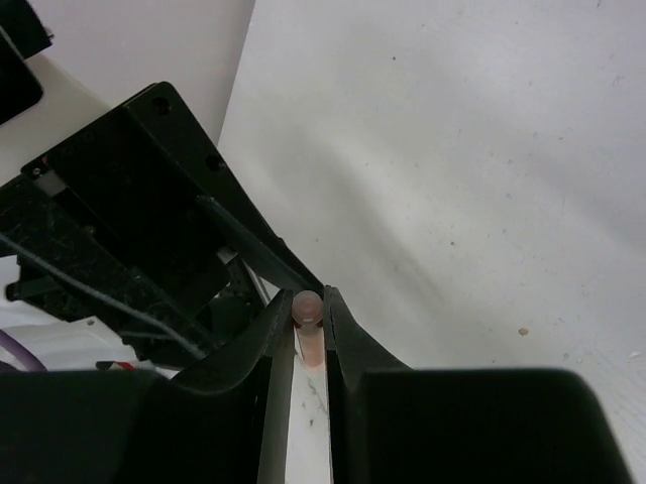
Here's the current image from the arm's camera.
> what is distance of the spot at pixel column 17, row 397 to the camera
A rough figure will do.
32 millimetres.
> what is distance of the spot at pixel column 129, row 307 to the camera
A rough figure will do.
148 millimetres.
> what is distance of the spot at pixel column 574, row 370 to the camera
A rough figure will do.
201 millimetres.
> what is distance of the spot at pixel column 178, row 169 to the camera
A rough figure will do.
169 millimetres.
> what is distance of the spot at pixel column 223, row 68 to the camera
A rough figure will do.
603 millimetres.
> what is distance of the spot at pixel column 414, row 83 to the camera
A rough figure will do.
294 millimetres.
